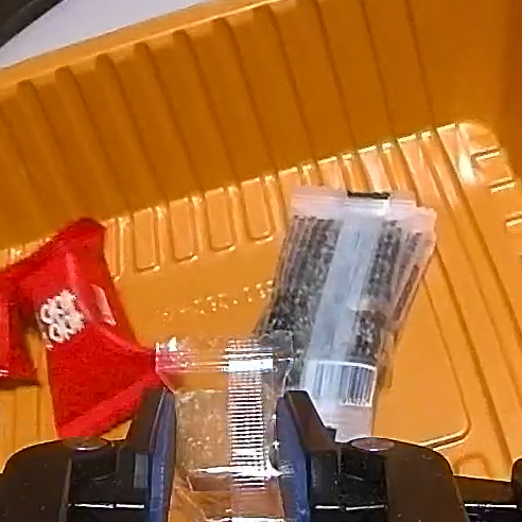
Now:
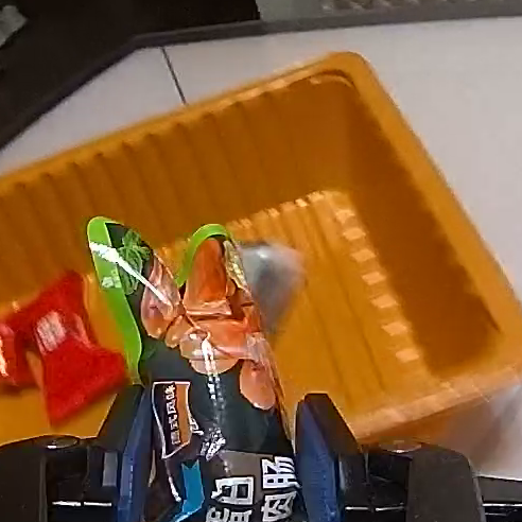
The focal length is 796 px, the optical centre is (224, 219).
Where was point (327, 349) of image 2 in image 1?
[474, 363]
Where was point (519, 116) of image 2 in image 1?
out of view
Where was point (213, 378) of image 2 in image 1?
moved
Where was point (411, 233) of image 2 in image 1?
out of view
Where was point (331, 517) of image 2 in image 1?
on the gripper
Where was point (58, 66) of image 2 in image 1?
out of view
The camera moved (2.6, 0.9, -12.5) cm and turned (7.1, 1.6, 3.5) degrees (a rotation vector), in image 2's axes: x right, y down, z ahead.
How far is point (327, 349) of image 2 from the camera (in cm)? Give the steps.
Same point in image 1: (474, 363)
Lens distortion: too large to triangulate
Depth by eye: about 34.6 cm
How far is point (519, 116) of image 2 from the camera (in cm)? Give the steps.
Same point in image 1: out of view, so can't triangulate
Depth by eye: about 42.6 cm
